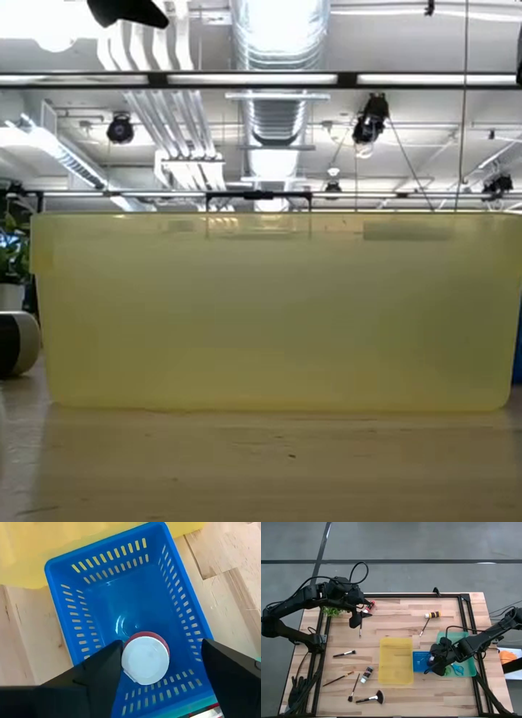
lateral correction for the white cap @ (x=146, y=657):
left
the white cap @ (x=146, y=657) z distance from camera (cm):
10
